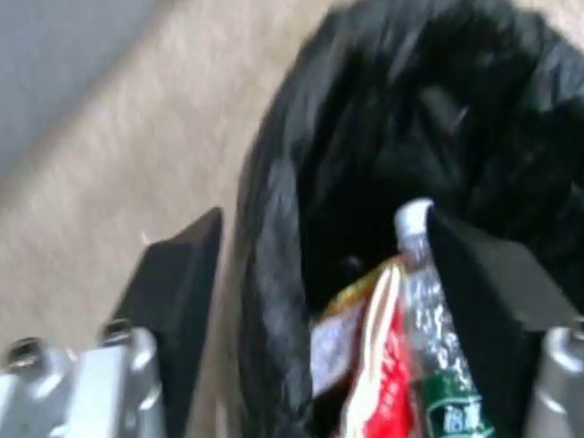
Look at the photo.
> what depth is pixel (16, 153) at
39.7 cm, roughly.
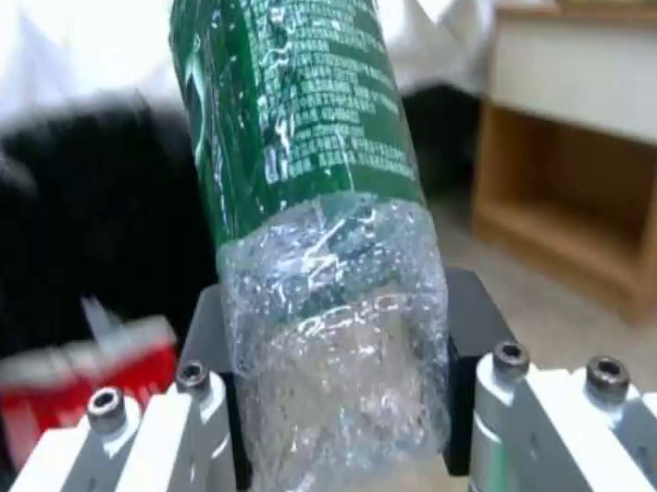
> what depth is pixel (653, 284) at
92.4 cm, roughly.
